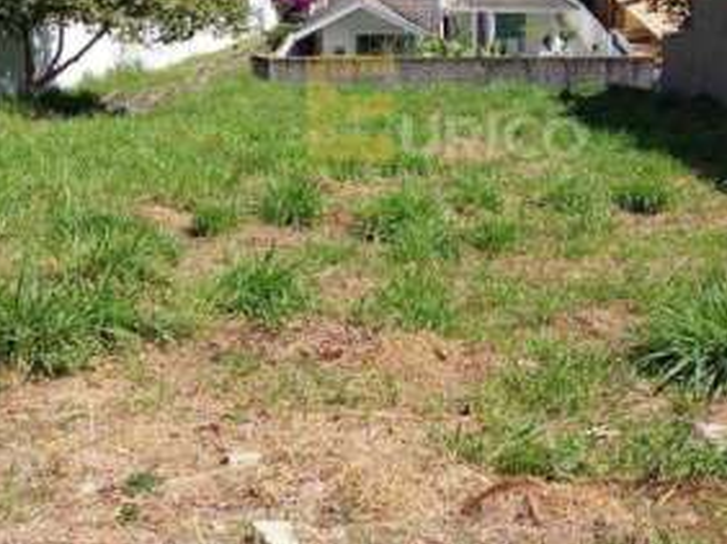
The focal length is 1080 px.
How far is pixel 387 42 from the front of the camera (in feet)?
111

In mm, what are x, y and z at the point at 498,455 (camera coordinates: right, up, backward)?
(483, -637, -3912)

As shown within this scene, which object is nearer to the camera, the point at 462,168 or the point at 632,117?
the point at 462,168

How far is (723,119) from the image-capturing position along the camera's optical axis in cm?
1407

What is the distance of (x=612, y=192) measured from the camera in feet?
25.7

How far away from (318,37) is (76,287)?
30.0 m

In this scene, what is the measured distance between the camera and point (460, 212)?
24.5 ft

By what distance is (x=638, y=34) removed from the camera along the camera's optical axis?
1448 inches

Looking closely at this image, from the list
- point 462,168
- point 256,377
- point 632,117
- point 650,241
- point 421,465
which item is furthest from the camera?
point 632,117

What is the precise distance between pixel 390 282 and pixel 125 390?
1747mm

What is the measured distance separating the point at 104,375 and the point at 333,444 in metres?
1.16

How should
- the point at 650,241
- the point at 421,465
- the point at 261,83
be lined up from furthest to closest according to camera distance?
the point at 261,83, the point at 650,241, the point at 421,465

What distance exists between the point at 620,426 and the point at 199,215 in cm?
352

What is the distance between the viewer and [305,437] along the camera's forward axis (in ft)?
13.7

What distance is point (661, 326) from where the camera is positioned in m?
4.69

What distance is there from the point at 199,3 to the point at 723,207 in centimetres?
1157

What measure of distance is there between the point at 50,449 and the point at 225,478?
68cm

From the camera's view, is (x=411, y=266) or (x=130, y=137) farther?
(x=130, y=137)

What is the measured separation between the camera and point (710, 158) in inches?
391

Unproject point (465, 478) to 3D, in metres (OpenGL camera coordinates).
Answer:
(0.35, -0.69, -3.80)

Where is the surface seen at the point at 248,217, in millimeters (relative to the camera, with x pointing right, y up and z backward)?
(-743, 365, -7168)

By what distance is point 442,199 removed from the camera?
761 centimetres

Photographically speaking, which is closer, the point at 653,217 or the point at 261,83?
the point at 653,217
